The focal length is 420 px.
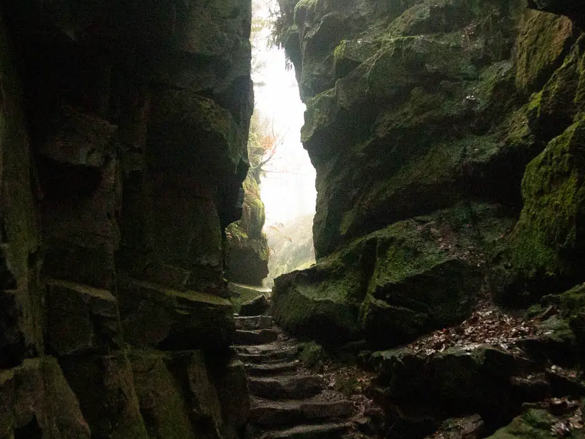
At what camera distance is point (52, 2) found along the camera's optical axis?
16.8 feet

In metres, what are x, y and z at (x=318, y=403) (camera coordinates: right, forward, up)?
(0.55, 8.75, -3.87)

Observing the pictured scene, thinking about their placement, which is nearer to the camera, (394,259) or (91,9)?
(91,9)

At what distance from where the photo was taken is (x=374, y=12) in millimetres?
15314

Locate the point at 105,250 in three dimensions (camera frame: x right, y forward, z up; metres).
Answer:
(-2.62, 5.86, -0.44)

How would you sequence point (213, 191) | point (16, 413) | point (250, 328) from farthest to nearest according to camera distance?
point (250, 328), point (213, 191), point (16, 413)

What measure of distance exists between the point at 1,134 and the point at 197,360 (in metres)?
4.72

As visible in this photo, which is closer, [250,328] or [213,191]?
[213,191]

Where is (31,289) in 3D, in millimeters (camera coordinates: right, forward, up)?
(-2843, 4565, -758)

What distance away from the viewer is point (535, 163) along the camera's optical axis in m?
8.50

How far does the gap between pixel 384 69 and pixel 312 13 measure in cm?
593

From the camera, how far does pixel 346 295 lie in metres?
11.3

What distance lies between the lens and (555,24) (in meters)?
8.99

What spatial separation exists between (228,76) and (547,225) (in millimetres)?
7114

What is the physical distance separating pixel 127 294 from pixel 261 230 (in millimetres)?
16120

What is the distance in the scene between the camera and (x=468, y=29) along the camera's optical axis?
12.9 m

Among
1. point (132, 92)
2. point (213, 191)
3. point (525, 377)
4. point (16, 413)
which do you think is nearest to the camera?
point (16, 413)

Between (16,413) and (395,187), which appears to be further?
(395,187)

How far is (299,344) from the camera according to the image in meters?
11.7

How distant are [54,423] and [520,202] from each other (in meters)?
9.97

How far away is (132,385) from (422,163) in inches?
365

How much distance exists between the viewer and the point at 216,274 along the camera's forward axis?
8636 millimetres

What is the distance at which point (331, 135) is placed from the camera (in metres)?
14.7
